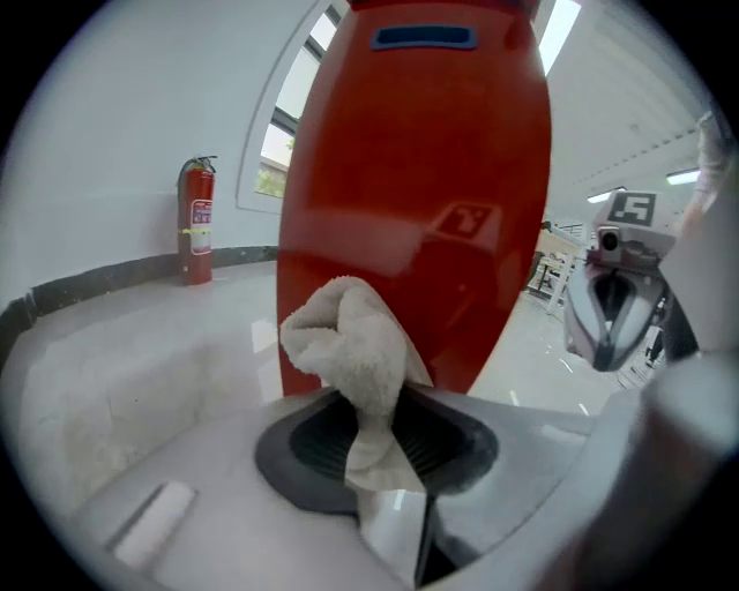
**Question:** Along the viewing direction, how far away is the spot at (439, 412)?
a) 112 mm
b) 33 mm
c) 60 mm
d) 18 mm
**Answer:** c)

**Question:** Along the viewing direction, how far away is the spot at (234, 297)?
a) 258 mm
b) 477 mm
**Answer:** b)

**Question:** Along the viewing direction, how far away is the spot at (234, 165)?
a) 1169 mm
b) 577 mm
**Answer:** b)

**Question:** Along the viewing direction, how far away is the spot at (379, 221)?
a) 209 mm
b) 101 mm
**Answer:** b)

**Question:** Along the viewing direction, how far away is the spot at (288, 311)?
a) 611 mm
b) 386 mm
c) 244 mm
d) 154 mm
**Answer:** d)

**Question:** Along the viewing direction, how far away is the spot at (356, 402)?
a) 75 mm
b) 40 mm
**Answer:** a)

